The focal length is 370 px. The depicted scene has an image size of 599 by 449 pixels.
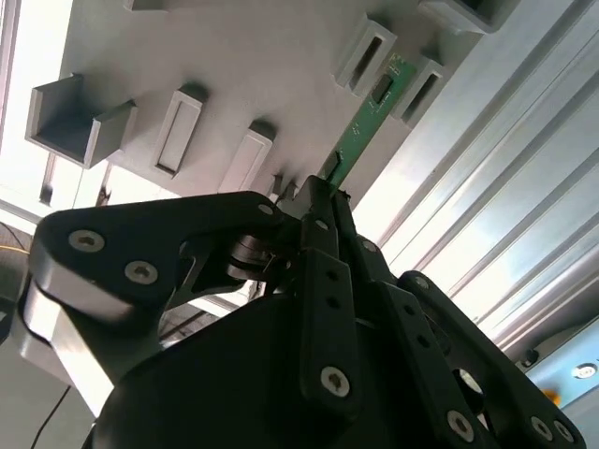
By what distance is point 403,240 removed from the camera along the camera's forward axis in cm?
28.2

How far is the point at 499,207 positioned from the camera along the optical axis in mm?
261

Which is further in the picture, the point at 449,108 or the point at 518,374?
the point at 449,108

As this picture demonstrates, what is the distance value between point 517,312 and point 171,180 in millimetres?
298

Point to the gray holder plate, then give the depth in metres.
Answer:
[261,65], 0.216 metres

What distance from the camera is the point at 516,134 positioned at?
23.4 centimetres

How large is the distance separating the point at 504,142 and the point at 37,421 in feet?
5.55

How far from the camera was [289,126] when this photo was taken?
23.4 cm

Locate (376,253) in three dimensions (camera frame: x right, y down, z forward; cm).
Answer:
(2.7, 1.1, 12.9)

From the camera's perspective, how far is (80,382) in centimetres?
7.0

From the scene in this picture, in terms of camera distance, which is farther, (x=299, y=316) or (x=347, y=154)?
(x=347, y=154)

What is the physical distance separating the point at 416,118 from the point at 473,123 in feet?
0.18

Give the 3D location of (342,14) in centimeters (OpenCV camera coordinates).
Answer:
(2.4, -11.3, 20.0)

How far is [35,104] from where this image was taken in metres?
0.20

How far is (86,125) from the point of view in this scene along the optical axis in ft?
0.76

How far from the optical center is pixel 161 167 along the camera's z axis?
24.2cm

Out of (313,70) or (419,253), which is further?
(419,253)

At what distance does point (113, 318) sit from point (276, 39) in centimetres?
18.6
